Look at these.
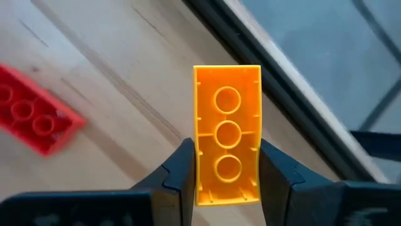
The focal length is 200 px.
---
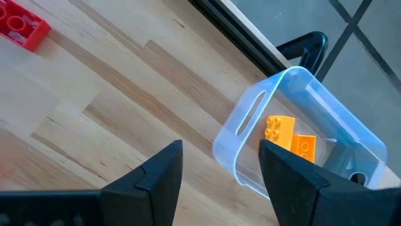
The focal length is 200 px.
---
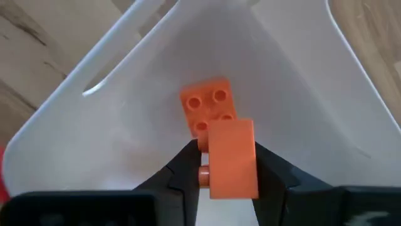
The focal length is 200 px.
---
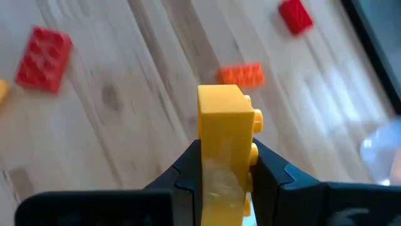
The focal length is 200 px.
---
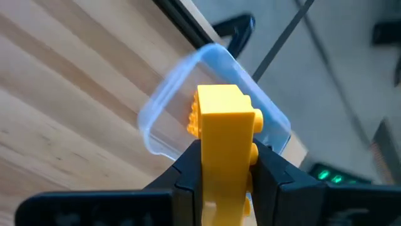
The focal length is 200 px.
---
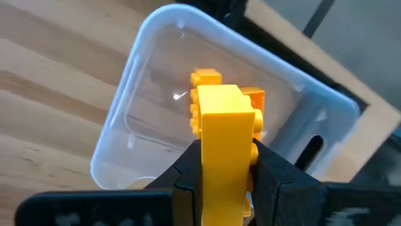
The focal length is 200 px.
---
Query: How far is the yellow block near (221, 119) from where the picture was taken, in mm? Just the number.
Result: 76
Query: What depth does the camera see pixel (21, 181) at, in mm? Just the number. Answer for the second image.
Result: 202
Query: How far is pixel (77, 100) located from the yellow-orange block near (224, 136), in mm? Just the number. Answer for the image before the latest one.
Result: 220
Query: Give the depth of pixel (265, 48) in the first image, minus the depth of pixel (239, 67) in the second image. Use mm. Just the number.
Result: -99
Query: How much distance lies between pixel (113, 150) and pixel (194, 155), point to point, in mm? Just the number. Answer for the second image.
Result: 96
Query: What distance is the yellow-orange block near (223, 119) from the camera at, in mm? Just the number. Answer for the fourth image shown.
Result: 77
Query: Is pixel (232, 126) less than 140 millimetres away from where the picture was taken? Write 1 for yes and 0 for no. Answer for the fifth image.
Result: 1
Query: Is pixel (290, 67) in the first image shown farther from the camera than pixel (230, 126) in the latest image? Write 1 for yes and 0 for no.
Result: 1
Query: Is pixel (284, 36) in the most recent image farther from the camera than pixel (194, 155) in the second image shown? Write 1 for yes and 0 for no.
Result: 0
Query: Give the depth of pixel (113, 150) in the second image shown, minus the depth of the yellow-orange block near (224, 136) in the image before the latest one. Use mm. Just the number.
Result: 153
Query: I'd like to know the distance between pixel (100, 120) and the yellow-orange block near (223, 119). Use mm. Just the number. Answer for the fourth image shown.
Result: 196
